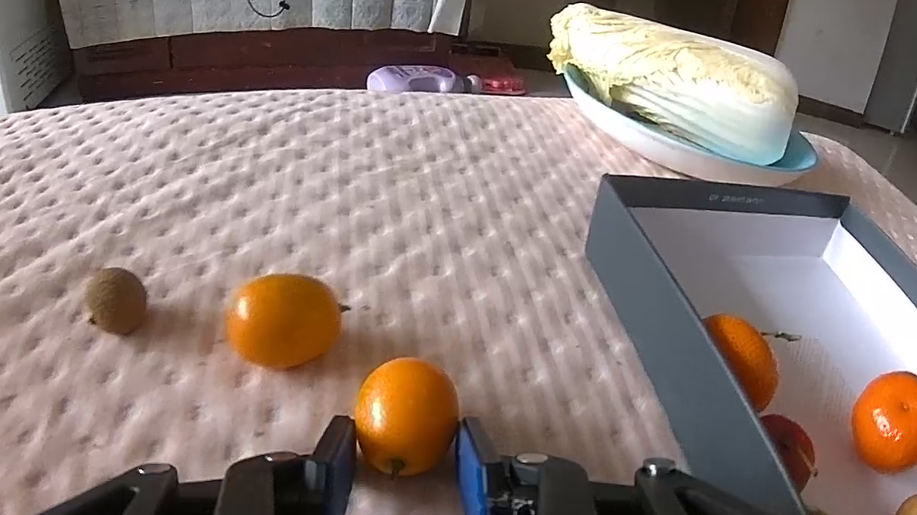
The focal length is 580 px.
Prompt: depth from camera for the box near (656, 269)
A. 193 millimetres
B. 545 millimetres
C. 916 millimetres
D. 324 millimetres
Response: A.

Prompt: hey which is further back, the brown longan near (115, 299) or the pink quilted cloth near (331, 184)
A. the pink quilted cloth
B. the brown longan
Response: A.

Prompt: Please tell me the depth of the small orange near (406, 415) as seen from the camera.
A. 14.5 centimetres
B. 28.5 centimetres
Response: A.

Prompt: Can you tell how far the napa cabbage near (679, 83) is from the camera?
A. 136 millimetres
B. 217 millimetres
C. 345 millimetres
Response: C.

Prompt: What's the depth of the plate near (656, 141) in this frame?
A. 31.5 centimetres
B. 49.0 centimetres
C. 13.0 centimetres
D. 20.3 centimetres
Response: A.

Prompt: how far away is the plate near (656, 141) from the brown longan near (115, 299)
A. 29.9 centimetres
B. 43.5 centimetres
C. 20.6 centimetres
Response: A.

